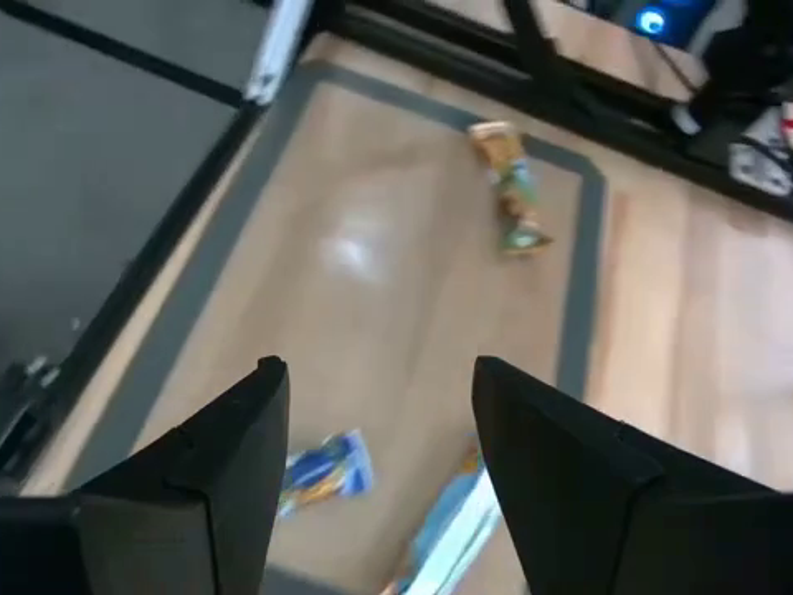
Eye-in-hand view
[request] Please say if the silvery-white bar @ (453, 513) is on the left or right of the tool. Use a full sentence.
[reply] With the gripper as reference, the silvery-white bar @ (453, 513) sits to the right.
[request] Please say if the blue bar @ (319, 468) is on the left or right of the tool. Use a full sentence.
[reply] With the gripper as reference, the blue bar @ (319, 468) sits to the left.
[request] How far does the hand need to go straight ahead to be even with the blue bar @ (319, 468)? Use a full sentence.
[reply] Moving straight along its axis, the tool tip reaches the level of the blue bar @ (319, 468) after 156 millimeters.
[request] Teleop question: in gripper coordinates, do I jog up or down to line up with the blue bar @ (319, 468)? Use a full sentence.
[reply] In the end effector's frame, pointing straight at the blue bar @ (319, 468) requires the gripper to move down.
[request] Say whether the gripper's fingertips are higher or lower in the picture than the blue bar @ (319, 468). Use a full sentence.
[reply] In the picture, the gripper's fingertips appear higher than the blue bar @ (319, 468).
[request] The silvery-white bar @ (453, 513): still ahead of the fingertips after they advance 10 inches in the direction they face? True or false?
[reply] False
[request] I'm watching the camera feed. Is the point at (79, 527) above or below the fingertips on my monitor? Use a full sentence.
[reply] The point at (79, 527) appears below the fingertips in the camera image.
